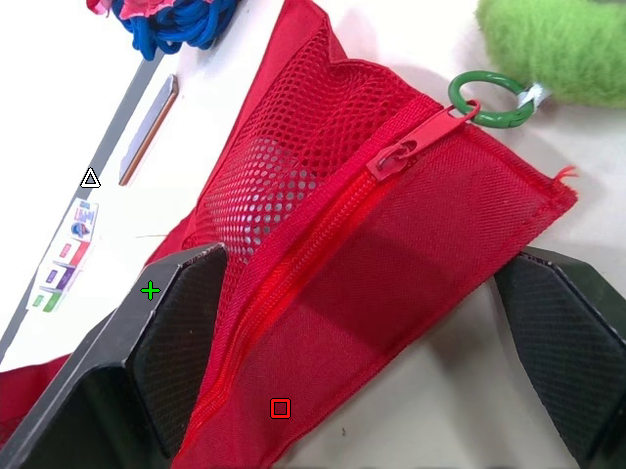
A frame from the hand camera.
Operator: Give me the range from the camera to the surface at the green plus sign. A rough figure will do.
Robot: About 3 inches from the camera.
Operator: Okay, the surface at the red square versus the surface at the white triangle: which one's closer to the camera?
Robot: That's the surface at the red square.
